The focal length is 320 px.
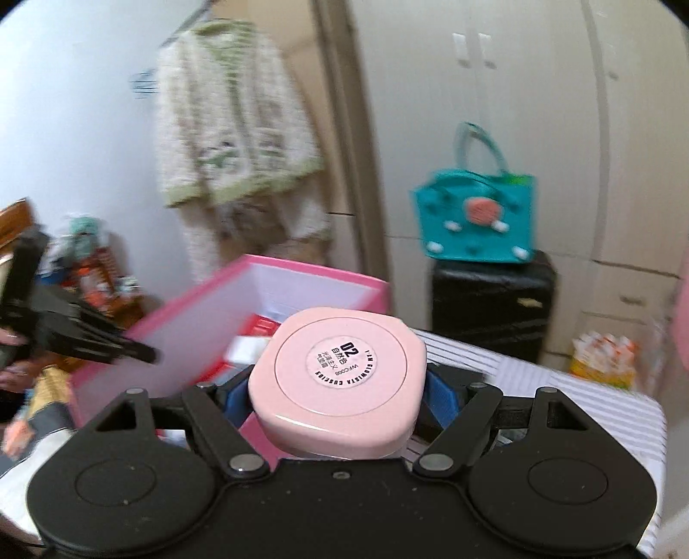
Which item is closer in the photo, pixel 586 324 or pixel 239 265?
pixel 239 265

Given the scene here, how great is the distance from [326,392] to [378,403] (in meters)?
0.02

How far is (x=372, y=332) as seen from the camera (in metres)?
0.13

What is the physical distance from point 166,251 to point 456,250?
53.08 inches

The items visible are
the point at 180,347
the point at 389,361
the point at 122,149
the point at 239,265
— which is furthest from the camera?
the point at 122,149

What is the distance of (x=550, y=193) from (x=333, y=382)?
0.91 m

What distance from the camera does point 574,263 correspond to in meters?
0.78

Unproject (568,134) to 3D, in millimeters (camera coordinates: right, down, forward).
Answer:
(609, -439, 611)

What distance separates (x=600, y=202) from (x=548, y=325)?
393 millimetres

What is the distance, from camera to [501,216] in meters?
0.69

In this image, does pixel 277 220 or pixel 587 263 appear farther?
pixel 277 220

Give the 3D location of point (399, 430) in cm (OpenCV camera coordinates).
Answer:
(1.9, 4.3, 9.8)

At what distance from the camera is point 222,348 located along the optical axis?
413 mm

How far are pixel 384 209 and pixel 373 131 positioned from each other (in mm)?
267

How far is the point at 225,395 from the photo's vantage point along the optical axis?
0.334 feet

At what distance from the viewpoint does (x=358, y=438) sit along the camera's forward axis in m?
0.10

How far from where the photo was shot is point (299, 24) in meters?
0.88

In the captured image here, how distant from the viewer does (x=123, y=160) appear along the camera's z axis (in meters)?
1.11

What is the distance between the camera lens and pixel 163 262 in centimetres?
144.0

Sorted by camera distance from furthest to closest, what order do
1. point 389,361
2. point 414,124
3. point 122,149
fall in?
1. point 122,149
2. point 414,124
3. point 389,361

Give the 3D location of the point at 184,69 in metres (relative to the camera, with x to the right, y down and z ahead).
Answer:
(-0.480, -0.704, 0.713)

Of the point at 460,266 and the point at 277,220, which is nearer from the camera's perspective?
the point at 460,266

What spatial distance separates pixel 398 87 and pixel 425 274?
0.63 metres
